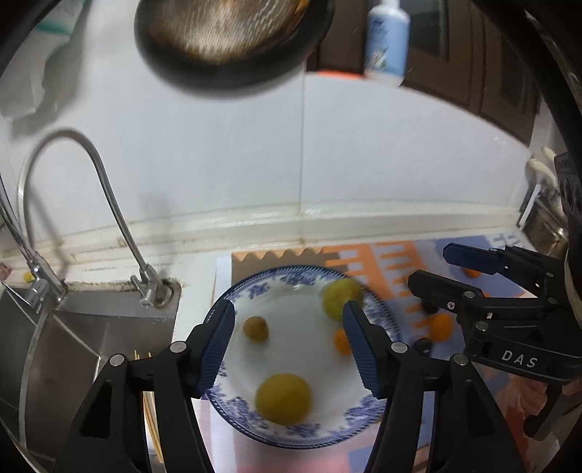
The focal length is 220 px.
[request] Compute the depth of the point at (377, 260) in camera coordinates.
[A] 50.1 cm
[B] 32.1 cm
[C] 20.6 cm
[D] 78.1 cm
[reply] B
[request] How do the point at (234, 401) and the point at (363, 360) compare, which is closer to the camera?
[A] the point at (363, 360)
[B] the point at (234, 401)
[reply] A
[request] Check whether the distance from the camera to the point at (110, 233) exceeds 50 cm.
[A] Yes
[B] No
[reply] B
